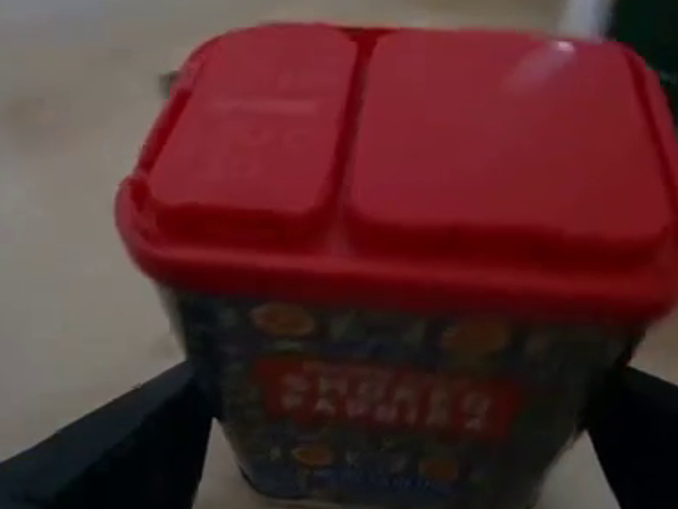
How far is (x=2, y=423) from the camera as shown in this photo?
13.2 centimetres

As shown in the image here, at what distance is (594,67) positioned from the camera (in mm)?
75

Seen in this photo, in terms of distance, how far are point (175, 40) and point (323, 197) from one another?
0.204 metres

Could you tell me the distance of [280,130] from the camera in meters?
0.070

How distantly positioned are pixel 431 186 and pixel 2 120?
0.196m

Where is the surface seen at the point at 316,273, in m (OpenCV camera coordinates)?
(-0.002, 0.002, 0.063)

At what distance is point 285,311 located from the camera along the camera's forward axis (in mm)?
68

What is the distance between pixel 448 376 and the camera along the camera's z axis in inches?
2.93

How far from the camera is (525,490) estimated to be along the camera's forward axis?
102 mm

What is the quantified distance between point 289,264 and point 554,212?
28mm

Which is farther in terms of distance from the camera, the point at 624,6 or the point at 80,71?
the point at 80,71

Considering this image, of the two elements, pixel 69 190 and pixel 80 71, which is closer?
pixel 69 190

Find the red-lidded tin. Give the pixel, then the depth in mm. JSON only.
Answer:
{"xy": [395, 264], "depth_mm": 62}

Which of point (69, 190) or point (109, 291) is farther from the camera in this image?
point (69, 190)

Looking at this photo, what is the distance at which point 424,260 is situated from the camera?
62 millimetres

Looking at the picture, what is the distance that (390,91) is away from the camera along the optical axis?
0.074 meters

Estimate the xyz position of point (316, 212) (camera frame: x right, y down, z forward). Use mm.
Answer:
(-2, -4, 63)

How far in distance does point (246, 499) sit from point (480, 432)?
0.059 metres
